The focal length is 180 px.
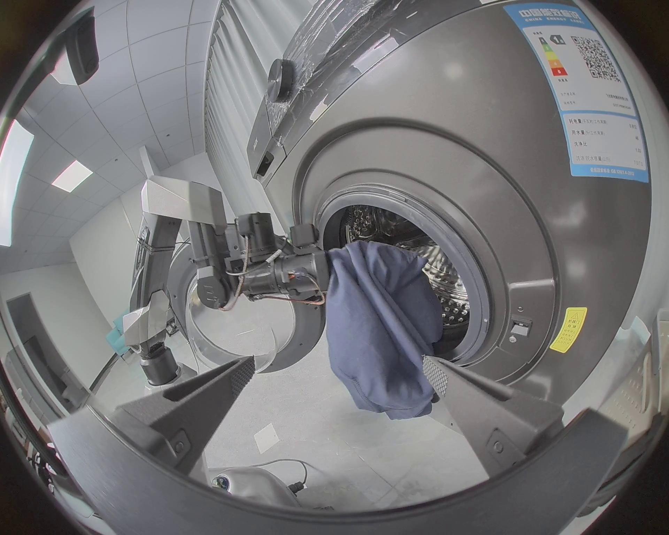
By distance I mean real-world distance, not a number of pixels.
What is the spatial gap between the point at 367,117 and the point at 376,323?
20.9 centimetres

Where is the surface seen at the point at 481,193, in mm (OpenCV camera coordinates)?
(109, -55, 107)

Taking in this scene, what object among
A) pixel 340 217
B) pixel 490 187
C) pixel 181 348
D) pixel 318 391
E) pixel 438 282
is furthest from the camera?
pixel 181 348

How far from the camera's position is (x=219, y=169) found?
2.85 meters

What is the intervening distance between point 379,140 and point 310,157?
4.68 inches

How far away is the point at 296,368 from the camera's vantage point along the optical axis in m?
0.80

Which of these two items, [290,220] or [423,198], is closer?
[423,198]

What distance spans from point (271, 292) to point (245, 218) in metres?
0.11

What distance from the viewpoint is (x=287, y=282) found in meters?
0.24

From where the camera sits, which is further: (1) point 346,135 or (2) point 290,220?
(2) point 290,220

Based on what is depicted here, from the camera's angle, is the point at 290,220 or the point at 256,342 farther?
the point at 256,342

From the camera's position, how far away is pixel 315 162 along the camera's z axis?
0.23 metres

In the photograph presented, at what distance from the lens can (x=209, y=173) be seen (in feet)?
10.57

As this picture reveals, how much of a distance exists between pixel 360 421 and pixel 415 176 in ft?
2.21

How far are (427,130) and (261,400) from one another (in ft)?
3.28

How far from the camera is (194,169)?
119.77 inches

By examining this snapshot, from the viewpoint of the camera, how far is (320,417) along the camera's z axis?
536 mm

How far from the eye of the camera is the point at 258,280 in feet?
0.79

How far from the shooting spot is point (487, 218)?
113mm

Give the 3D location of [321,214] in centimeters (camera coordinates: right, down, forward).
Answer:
(-2.4, -8.8, 29.5)

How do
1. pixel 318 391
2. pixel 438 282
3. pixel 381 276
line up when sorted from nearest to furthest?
1. pixel 381 276
2. pixel 438 282
3. pixel 318 391

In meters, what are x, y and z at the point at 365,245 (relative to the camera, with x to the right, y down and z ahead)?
(0.038, -0.027, 0.228)

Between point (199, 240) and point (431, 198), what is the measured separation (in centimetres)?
30.0
